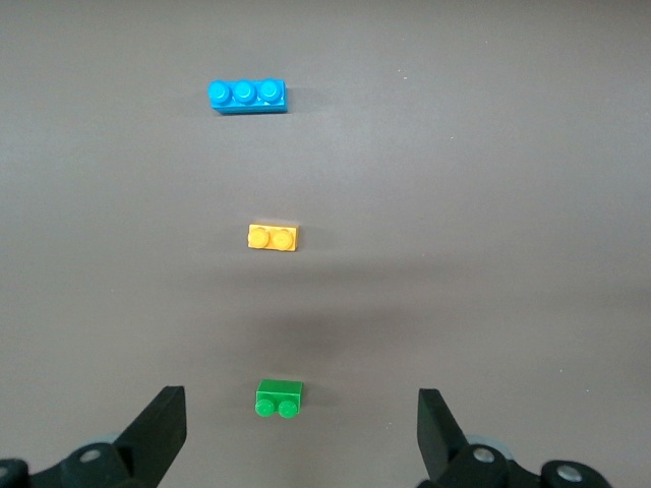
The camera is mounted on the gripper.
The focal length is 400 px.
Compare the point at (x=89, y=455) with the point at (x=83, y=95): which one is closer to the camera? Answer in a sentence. The nearer to the camera, of the point at (x=89, y=455) and the point at (x=83, y=95), is the point at (x=89, y=455).
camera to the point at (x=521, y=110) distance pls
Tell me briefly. The scene depth at the point at (x=521, y=110) is 53.1 cm.
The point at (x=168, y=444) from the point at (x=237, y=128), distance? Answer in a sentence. The distance from the point at (x=168, y=444) to the point at (x=237, y=128) is 47.2 cm.
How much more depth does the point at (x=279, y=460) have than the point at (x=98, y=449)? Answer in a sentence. Seen from the camera, the point at (x=279, y=460) lies further off than the point at (x=98, y=449) by about 51.4 cm.
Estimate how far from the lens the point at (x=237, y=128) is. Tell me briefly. The point at (x=237, y=128) sits 54.0 cm from the camera.
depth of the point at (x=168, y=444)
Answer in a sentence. The z-distance from the camera to the point at (x=168, y=444) is 13.6 cm.
